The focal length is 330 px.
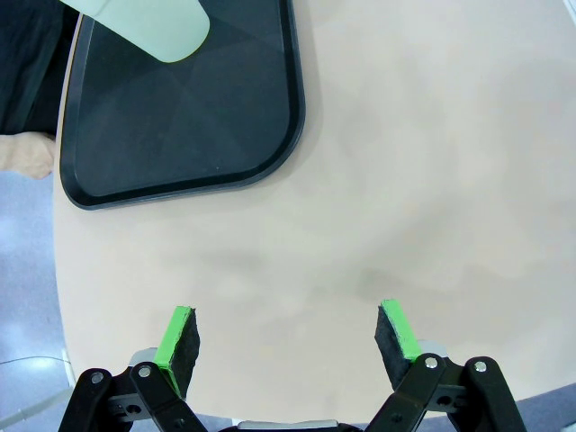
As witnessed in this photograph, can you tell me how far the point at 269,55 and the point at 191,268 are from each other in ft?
0.632

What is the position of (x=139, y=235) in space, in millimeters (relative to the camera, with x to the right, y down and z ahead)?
(-135, 13, 277)

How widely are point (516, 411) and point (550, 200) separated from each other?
0.704ft

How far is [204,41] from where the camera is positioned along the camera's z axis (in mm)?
268

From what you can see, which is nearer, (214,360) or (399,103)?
(399,103)

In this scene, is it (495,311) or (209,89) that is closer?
(495,311)

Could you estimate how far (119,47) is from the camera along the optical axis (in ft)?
0.959

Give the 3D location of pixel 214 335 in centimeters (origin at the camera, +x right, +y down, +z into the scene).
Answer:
(-6.1, 9.5, 25.8)

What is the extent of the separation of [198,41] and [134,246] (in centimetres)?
19.9

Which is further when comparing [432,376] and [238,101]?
[238,101]

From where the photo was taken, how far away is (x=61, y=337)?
1400mm

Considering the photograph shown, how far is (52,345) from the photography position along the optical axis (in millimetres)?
1419

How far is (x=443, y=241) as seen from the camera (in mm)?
221

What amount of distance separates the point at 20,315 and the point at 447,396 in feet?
7.585

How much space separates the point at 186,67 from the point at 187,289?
20.1 centimetres

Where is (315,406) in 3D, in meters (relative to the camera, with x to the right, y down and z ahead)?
(0.023, 0.152, 0.237)

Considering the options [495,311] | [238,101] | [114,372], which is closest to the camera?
[495,311]

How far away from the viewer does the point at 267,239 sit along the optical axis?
25.0 cm

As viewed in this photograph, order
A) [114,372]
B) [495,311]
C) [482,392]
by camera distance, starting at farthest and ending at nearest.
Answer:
[114,372]
[495,311]
[482,392]

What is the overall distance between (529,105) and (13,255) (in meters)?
2.354

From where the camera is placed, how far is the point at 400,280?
0.745ft

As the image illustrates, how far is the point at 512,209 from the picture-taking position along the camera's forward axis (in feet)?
0.684

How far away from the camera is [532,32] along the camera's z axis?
0.203 meters
